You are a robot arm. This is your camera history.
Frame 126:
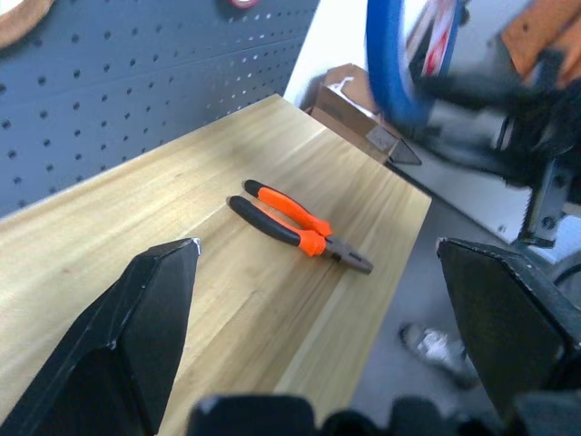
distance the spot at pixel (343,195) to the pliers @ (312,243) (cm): 11.9
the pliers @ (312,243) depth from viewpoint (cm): 34.8
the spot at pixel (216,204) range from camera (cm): 35.4
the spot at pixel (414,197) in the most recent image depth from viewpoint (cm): 50.8
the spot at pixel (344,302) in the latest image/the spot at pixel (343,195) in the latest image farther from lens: spot at pixel (343,195) in the latest image
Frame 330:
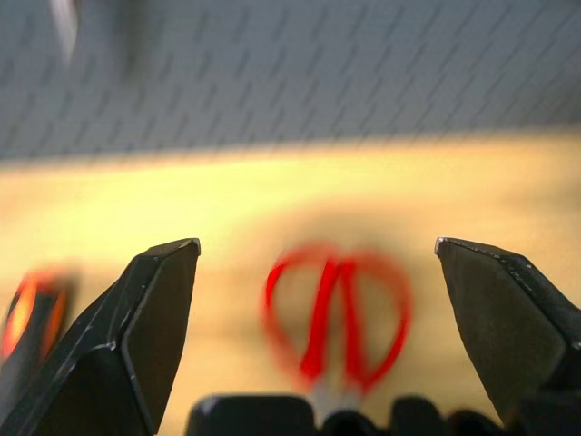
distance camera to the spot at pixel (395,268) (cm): 23.7
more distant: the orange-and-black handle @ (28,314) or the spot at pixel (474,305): orange-and-black handle @ (28,314)
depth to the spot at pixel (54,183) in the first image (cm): 28.6
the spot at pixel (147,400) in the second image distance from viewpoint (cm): 6.8
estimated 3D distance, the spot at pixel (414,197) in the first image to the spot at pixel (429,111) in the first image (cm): 33.3
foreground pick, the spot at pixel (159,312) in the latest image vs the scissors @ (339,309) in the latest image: spot at pixel (159,312) in the latest image
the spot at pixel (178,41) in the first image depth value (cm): 30.7
